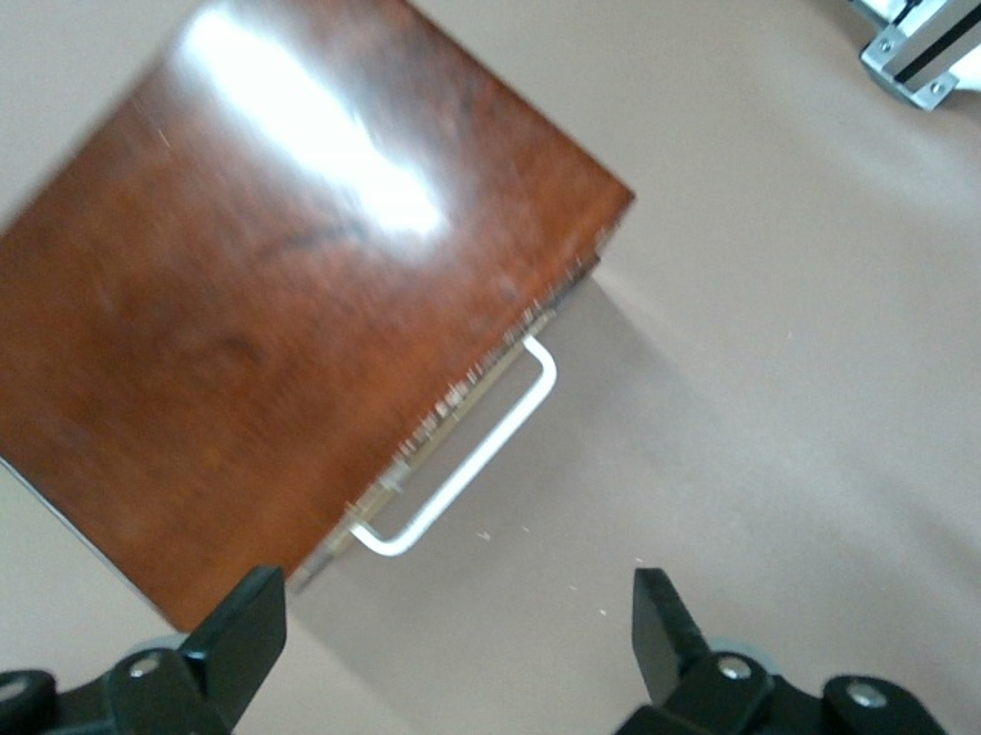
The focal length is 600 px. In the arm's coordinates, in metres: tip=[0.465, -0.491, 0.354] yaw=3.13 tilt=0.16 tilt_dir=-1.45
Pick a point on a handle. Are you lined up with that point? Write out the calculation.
Handle: pixel (390, 547)
Where the gripper would land: (494, 473)
Gap right in the image ~ -0.093 m
Gap up in the image ~ -0.063 m
Image right, in the arm's axes = (cos(yaw), sin(yaw)) = (cos(3.13), sin(3.13)) = (-1.000, 0.012)
Image up, in the arm's axes = (-sin(yaw), cos(yaw)) = (-0.012, -1.000)
Move = gap right * image right + gap up * image up = -0.093 * (-1.000, 0.012) + (-0.063) * (-0.012, -1.000) = (0.094, 0.062) m
New position = tip + move = (0.465, -0.491) + (0.094, 0.062) = (0.559, -0.429) m
Distance to move = sqrt(0.094**2 + 0.062**2) = 0.113 m
Lined up (within 0.02 m)? 0.113 >= 0.02, so no
